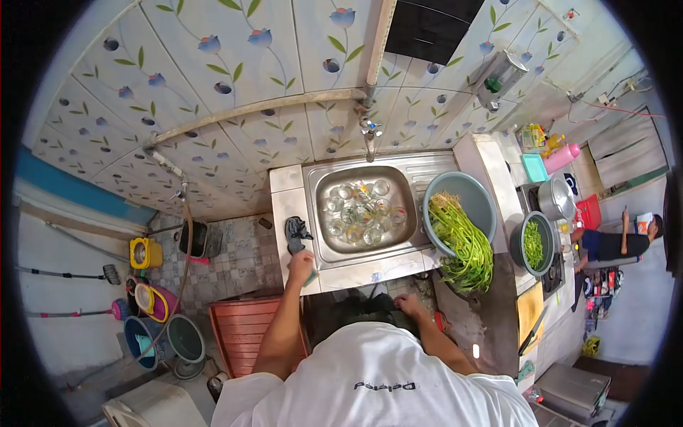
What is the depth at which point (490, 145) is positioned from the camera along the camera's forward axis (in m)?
0.717

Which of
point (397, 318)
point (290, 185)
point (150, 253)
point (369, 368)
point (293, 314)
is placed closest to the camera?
point (369, 368)

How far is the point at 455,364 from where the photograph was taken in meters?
0.363

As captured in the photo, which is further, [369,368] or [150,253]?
[150,253]

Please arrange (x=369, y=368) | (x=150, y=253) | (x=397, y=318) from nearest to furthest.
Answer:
(x=369, y=368) < (x=397, y=318) < (x=150, y=253)

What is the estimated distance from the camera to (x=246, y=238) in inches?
56.20

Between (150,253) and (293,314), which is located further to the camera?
(150,253)

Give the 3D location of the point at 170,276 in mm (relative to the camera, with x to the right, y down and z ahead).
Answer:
(-1473, 456, 1327)

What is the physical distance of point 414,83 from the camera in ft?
1.536

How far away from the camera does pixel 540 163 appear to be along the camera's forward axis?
1.045 metres

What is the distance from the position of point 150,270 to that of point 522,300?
2.548 metres

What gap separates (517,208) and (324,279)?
0.813 meters

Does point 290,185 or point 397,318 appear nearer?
point 397,318

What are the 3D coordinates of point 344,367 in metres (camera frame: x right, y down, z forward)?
(-0.004, 0.209, 0.265)

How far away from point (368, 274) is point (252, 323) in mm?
535

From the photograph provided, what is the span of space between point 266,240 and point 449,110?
131.9cm

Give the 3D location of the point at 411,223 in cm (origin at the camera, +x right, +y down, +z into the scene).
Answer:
(26.8, 0.7, 89.3)

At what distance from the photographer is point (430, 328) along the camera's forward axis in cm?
48.5

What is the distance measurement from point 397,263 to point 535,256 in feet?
1.857

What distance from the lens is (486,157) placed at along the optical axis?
2.306ft

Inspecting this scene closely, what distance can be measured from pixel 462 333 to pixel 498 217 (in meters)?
0.779

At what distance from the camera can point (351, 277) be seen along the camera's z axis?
2.495 feet

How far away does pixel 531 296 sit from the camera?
23.96 inches
